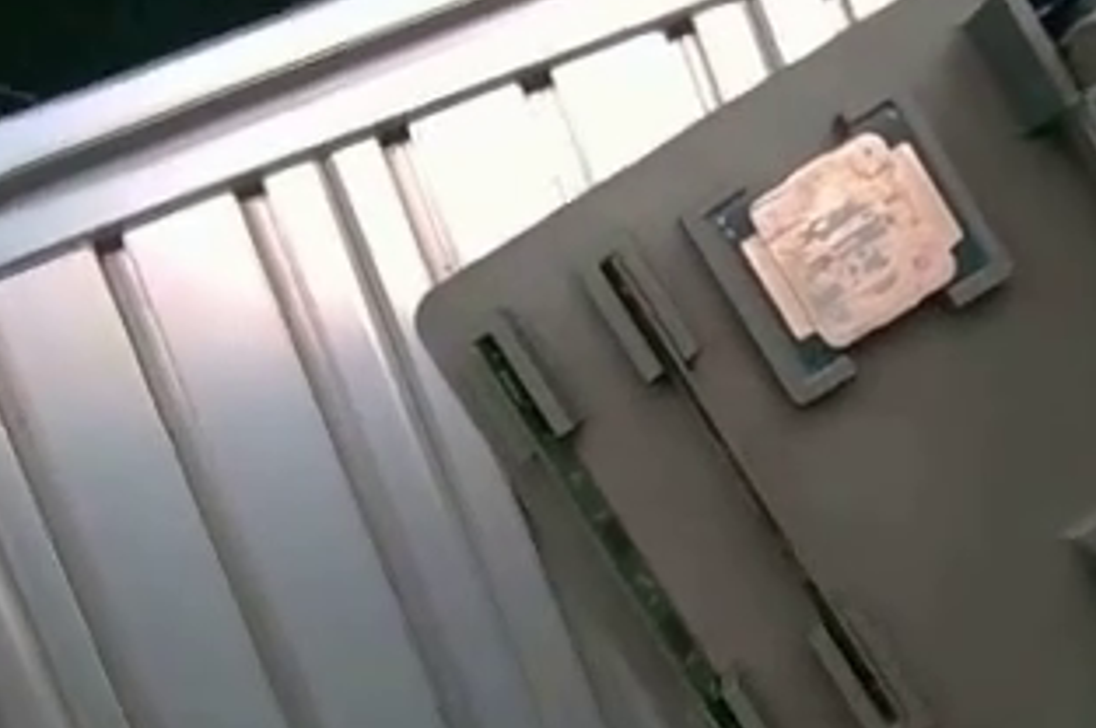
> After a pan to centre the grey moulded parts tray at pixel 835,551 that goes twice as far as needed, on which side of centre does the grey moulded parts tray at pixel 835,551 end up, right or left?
Left
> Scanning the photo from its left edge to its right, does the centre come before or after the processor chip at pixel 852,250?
Before
